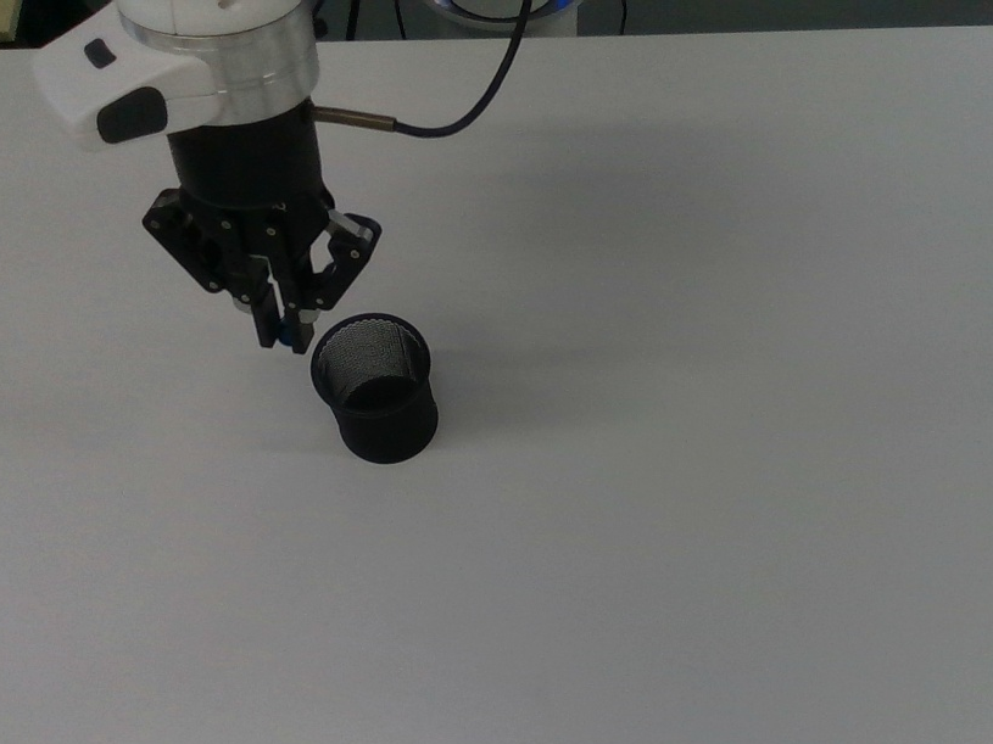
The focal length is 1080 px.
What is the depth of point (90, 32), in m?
0.51
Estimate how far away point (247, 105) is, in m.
0.51
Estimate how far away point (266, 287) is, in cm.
66.3
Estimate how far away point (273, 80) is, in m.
0.51
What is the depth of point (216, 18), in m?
0.48
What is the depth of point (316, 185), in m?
0.59
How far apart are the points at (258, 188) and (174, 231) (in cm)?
9.1
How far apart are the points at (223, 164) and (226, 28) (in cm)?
7.8
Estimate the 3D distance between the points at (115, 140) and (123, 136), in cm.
0.4
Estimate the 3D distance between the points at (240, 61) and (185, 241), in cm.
15.8
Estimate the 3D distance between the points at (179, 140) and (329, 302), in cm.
12.9
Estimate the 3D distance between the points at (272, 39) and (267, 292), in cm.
19.5
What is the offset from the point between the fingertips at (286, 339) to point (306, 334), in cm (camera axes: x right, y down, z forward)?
1.7, -0.2, -1.6
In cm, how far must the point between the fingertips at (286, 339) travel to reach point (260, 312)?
3.3
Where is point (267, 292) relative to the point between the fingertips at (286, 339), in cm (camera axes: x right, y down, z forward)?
-0.5, -2.6, -2.5
